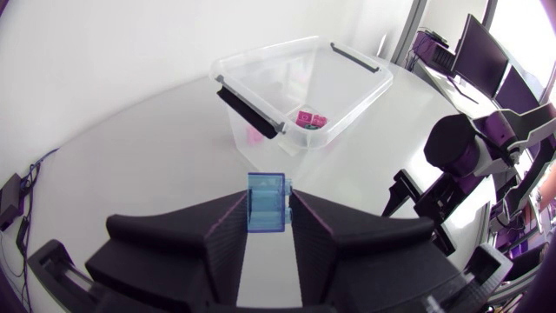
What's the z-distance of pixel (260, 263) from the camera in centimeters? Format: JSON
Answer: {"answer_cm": 24.9}
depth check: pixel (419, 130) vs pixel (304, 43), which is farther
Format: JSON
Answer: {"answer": "pixel (419, 130)"}
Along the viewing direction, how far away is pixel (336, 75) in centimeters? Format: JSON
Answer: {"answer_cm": 40.2}
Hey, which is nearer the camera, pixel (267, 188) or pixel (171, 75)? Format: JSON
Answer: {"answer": "pixel (267, 188)"}
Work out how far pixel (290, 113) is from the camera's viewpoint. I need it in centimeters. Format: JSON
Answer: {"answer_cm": 46.5}
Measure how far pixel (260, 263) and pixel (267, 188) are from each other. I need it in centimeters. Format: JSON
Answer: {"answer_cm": 20.9}
